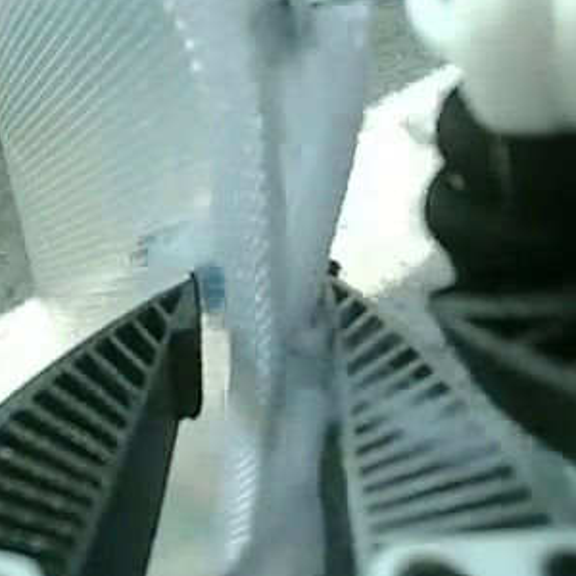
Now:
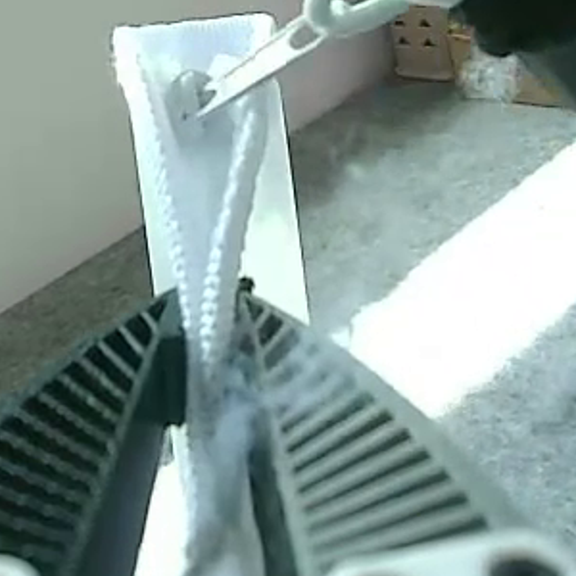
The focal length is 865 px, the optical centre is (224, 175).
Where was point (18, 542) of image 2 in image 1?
on the gripper
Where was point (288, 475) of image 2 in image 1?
on the gripper
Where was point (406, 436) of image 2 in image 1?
on the gripper
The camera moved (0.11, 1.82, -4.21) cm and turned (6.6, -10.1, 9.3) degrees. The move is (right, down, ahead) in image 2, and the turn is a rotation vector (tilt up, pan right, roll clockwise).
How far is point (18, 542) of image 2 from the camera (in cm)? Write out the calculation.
Same point in image 1: it moves with the camera, so can't triangulate
Depth by eye ≈ 8.7 cm
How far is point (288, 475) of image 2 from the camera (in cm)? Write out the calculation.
Same point in image 1: it moves with the camera, so can't triangulate
Depth by eye ≈ 9.3 cm
